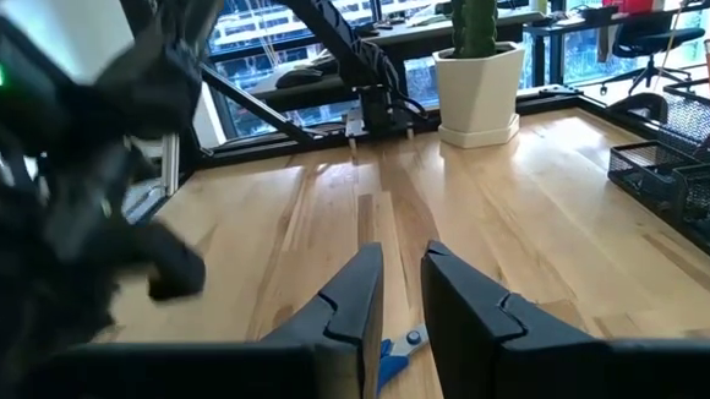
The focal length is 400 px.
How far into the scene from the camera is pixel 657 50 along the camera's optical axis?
303.2cm

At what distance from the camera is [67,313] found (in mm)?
203

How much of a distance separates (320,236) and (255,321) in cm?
14.4

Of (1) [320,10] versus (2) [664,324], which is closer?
(2) [664,324]

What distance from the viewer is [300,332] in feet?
0.201

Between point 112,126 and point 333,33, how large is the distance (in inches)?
15.74

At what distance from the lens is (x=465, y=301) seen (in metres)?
0.071

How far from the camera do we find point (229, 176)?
29.30 inches

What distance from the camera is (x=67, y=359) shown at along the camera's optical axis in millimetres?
35

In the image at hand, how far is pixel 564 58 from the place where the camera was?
341.4 cm

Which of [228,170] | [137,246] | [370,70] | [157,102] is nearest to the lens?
[137,246]

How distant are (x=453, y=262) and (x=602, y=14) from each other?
2680 mm

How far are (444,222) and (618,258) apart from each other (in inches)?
6.96

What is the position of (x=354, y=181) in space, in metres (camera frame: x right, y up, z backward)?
(0.000, 0.027, -0.613)

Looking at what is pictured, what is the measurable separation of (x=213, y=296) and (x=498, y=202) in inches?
13.41

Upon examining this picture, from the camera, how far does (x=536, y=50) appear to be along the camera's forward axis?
267.3cm

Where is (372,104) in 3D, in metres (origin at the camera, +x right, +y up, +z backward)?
(0.034, 0.175, -0.734)

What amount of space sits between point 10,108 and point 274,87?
99.7 centimetres

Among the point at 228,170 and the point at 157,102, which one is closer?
the point at 157,102

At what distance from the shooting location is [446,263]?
9.0 centimetres

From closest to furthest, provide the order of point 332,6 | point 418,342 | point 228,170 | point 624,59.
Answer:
point 418,342, point 332,6, point 228,170, point 624,59

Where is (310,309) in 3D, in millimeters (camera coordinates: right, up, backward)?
(-7, -18, -68)

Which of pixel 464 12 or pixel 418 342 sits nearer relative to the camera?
pixel 418 342
